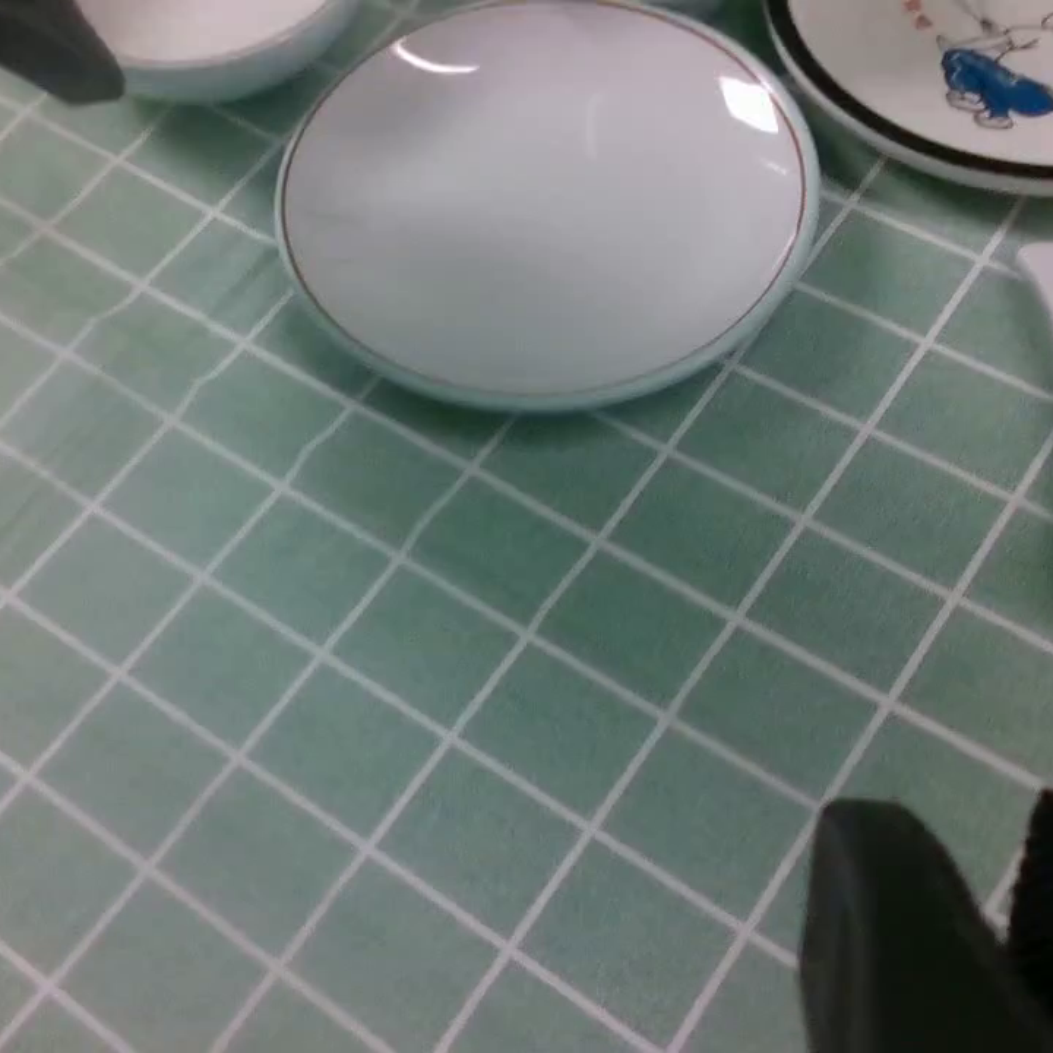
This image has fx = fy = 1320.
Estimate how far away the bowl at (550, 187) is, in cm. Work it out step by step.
Actual span ~ 18.3 cm
Edges: (277, 205), (816, 205)
Apparent span = 816 - 277 = 539 px
Depth = focal length * actual span / apparent span = 1320 * 18.3 / 539 = 44.8 cm
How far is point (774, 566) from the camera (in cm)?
40.2
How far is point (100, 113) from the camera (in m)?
0.52
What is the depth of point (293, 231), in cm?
45.5
